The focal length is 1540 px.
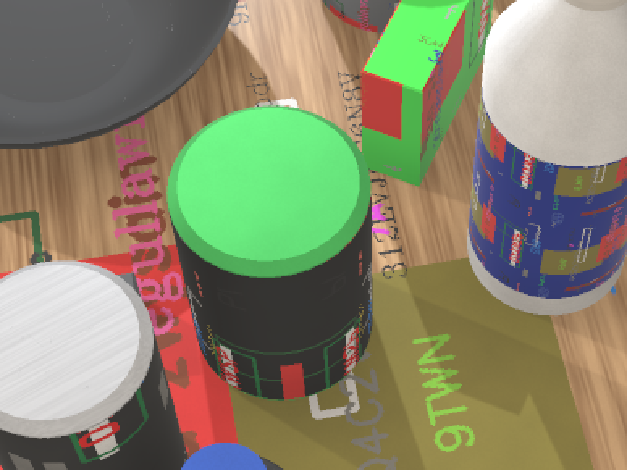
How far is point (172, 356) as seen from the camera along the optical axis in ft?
2.130

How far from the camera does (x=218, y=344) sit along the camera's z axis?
60.8 centimetres

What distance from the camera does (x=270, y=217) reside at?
553mm

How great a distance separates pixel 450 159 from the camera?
0.696m

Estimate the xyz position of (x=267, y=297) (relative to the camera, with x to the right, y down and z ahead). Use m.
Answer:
(-0.017, 0.023, 0.558)

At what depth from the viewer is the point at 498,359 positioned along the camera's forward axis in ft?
2.107

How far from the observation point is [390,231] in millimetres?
677

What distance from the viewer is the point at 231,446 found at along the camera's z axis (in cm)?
50.8

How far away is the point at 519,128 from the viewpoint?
1.806 feet

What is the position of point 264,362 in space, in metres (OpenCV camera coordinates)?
(-0.019, 0.050, 0.603)

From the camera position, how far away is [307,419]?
632 millimetres

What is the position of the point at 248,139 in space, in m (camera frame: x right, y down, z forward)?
(-0.024, -0.035, 0.571)
